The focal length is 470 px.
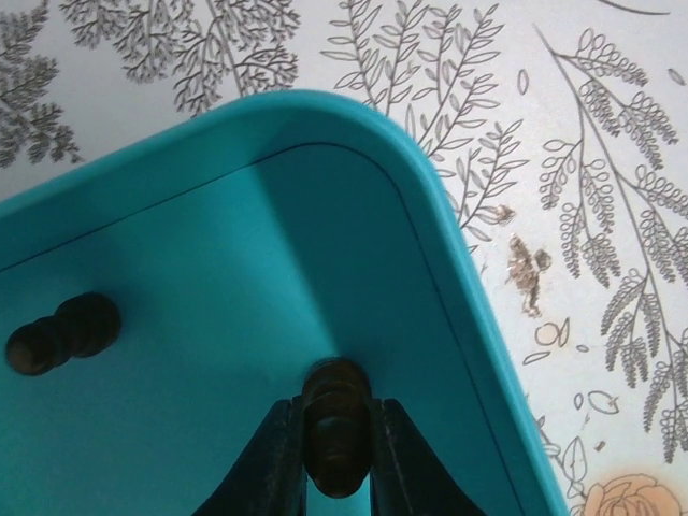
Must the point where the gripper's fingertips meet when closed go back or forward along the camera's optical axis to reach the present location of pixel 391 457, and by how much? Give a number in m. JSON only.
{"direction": "back", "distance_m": 0.028}

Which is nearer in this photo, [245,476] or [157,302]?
[245,476]

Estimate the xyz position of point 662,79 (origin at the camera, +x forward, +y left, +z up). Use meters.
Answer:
(0.114, -0.077, 0.043)

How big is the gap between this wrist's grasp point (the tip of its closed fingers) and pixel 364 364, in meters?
0.03

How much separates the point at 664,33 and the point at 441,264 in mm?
77

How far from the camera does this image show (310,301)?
0.385 ft

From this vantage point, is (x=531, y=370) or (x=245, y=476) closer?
(x=245, y=476)

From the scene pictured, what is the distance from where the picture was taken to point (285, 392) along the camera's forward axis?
0.12 meters

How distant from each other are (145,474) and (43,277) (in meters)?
0.06

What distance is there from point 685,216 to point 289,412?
0.11 meters

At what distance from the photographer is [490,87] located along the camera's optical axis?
114 mm

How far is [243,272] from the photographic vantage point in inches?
4.60

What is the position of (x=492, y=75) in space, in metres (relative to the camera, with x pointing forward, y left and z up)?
(0.114, -0.036, 0.044)

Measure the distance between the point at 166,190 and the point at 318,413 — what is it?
0.190ft

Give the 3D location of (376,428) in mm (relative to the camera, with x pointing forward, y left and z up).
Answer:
(79, -5, -29)

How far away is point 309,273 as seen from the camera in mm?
117

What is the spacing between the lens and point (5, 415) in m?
0.12

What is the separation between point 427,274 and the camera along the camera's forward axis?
0.12 meters

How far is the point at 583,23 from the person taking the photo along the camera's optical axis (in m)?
0.11

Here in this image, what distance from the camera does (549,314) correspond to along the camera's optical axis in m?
0.12

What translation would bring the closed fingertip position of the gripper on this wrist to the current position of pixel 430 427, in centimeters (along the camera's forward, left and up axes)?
(2.5, -2.4, -0.9)

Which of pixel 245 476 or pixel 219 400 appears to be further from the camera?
pixel 219 400

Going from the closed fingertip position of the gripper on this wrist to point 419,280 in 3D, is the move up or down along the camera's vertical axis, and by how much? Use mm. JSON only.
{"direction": "up", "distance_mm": 29}

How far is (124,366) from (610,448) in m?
0.13

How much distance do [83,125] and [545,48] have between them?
11.7 cm
